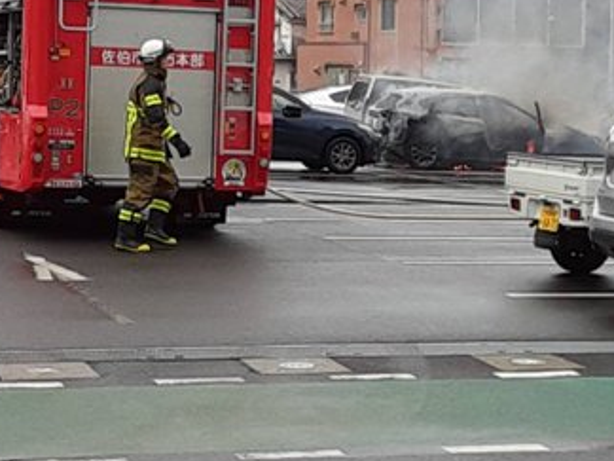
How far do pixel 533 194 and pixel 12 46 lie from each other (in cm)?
582

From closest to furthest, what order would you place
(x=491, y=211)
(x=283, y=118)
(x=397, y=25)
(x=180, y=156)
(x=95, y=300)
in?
(x=95, y=300) < (x=180, y=156) < (x=491, y=211) < (x=283, y=118) < (x=397, y=25)

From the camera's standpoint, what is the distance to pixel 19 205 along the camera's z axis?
16.5 m

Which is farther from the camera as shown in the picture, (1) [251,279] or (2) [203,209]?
(2) [203,209]

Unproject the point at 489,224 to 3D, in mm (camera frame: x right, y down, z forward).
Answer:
(2007, -60, 18355)

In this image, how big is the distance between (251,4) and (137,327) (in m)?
6.32

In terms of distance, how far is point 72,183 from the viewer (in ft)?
51.9

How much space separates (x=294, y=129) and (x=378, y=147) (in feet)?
6.25

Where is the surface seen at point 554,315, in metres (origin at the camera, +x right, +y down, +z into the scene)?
(1.78, 0.61, 12.01)

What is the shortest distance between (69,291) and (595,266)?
4546 millimetres

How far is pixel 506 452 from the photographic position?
24.8ft

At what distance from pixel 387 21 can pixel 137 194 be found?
43785mm

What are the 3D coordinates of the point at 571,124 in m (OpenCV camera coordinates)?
(5.60, -2.24, 35.26)

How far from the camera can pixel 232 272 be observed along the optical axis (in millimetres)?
13888

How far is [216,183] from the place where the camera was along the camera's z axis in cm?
1636

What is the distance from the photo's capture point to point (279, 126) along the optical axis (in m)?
26.4

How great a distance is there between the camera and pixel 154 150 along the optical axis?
14867 mm

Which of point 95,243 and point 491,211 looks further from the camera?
point 491,211

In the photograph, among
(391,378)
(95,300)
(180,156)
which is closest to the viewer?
(391,378)

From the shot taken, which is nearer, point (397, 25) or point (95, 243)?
point (95, 243)

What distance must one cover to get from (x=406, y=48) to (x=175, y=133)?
1647 inches

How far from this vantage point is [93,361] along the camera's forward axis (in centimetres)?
977

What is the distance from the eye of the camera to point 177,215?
55.3 feet
